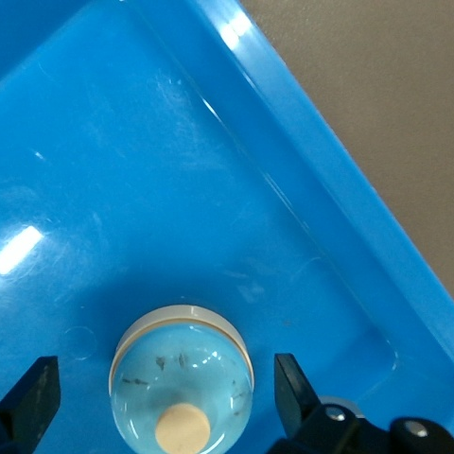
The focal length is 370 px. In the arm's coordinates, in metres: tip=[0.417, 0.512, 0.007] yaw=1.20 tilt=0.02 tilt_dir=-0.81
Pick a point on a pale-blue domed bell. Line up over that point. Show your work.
Pale-blue domed bell: at (181, 381)
Going straight down, the gripper lands at: (166, 361)
Offset right in the image ~ 0.007 m
Offset up in the image ~ 0.006 m, ignoring height (the point only appears below the landing spot because of the viewpoint)
Image right, in the arm's axes = (cos(yaw), sin(yaw)) = (cos(1.20), sin(1.20)) = (0.362, 0.932)
Image up, in the arm's axes = (-sin(yaw), cos(yaw)) = (-0.932, 0.362)
Move = offset right * image right + offset up * image up = 0.007 * (0.362, 0.932) + 0.006 * (-0.932, 0.362) = (-0.003, 0.009) m
New position = tip + move = (0.417, 0.512) + (-0.003, 0.009) = (0.414, 0.521) m
Distance to move = sqrt((-0.003)**2 + 0.009**2) = 0.009 m
Lined up before the move (within 0.02 m)? 0.009 < 0.02, so yes
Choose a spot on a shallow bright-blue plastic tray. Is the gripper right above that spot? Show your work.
Shallow bright-blue plastic tray: at (340, 199)
Going straight down, the gripper lands at: (166, 361)
Offset right in the image ~ 0.066 m
Offset up in the image ~ 0.072 m
Image right, in the arm's axes = (cos(yaw), sin(yaw)) = (cos(1.20), sin(1.20)) = (0.362, 0.932)
Image up, in the arm's axes = (-sin(yaw), cos(yaw)) = (-0.932, 0.362)
Move = offset right * image right + offset up * image up = 0.066 * (0.362, 0.932) + 0.072 * (-0.932, 0.362) = (-0.043, 0.088) m
New position = tip + move = (0.417, 0.512) + (-0.043, 0.088) = (0.374, 0.600) m
Distance to move = sqrt((-0.043)**2 + 0.088**2) = 0.098 m
Lined up (within 0.02 m)? 0.098 >= 0.02, so no
